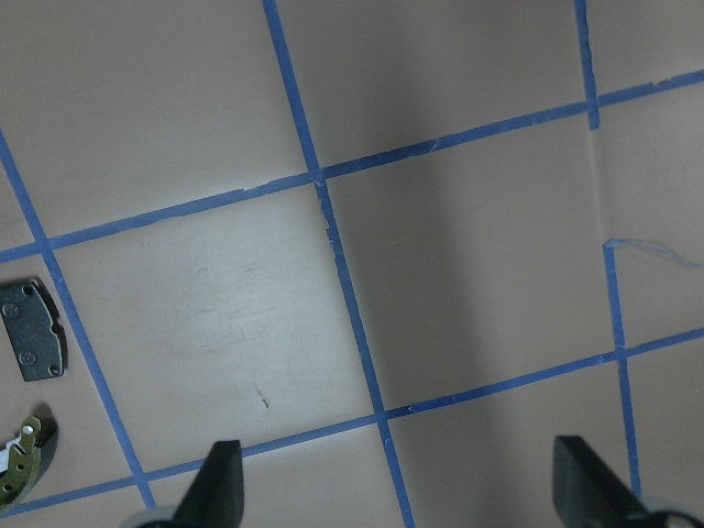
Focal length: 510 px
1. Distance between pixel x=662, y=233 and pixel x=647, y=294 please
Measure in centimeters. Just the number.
5.9
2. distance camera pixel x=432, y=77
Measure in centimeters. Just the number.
42.2
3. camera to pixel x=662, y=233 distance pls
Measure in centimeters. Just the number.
47.0
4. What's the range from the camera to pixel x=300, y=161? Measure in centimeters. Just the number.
43.2
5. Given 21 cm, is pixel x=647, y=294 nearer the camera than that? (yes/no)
No.
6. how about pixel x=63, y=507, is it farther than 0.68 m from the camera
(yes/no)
No.
